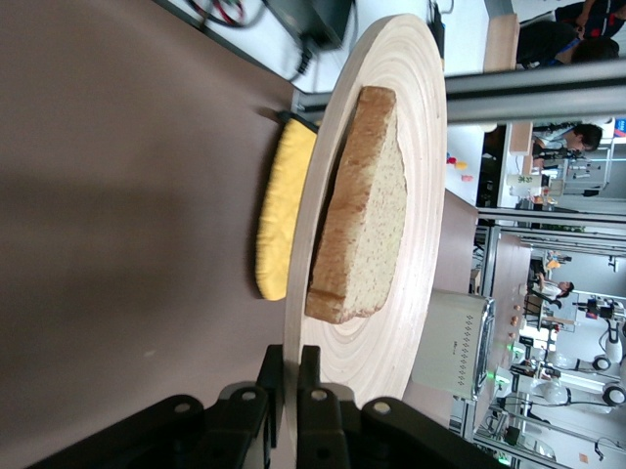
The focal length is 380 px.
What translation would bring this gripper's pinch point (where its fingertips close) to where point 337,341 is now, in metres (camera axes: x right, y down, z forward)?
(0.023, -0.003, 0.056)

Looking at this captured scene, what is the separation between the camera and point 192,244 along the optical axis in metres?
0.386

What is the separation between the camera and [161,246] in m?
0.357

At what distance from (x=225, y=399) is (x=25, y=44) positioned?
0.282 meters

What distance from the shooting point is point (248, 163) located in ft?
1.442

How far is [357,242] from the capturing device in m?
0.156

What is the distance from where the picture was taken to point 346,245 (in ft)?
0.507

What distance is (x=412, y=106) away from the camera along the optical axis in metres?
0.246

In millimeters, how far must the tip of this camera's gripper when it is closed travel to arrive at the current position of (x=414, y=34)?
200

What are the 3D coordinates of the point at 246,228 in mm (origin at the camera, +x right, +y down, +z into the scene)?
(-82, -13, 449)

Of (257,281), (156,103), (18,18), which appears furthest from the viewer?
(257,281)

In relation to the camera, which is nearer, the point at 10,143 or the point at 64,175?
the point at 10,143

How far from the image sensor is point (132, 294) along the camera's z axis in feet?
1.106

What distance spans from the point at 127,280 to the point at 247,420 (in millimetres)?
272

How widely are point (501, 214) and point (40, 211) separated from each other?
1499 mm

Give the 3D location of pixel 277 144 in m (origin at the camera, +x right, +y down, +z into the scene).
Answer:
(-0.049, -0.119, 0.475)

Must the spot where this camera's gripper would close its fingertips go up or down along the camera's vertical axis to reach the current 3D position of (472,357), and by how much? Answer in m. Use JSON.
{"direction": "down", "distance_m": 0.215}

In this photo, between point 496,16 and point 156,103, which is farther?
point 496,16

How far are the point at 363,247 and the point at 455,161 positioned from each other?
112.1 cm

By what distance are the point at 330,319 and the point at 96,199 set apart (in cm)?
24.3

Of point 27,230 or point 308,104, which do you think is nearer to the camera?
point 27,230

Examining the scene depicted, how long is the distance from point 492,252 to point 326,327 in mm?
2107

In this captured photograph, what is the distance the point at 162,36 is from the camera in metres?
0.335

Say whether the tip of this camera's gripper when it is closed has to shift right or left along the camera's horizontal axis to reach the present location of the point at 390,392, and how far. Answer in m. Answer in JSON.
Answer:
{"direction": "right", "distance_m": 0.071}

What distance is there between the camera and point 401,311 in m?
0.316

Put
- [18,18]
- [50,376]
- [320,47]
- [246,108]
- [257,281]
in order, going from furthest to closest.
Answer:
[320,47] → [257,281] → [246,108] → [50,376] → [18,18]

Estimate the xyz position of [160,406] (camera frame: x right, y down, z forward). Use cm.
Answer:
(-4.6, 5.0, 11.1)
